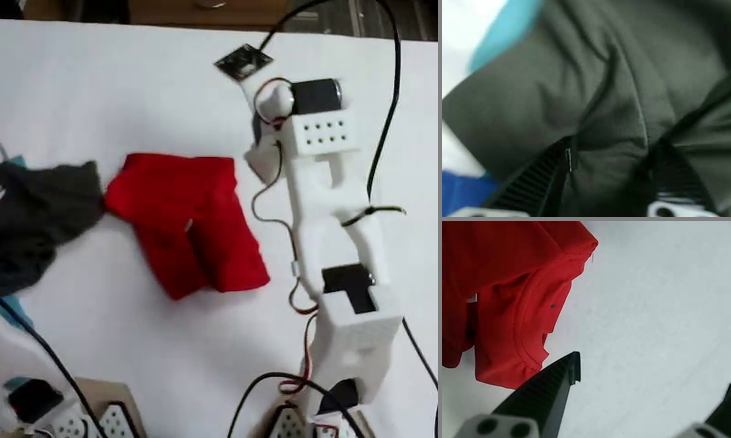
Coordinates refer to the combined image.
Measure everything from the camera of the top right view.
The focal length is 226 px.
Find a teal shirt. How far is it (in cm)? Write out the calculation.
Pixel: (509, 31)
Edge pixels: (493, 22), (518, 38)
Size in the image = sqrt((518 - 493)**2 + (38 - 22)**2) = 30 px
Physical size ~ 1.4 cm
Distance from the camera = focal length * physical size / size in the image = 226 * 1.4 / 30 = 10.5 cm
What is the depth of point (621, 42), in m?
0.108
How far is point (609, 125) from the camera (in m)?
0.121
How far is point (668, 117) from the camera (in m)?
0.117
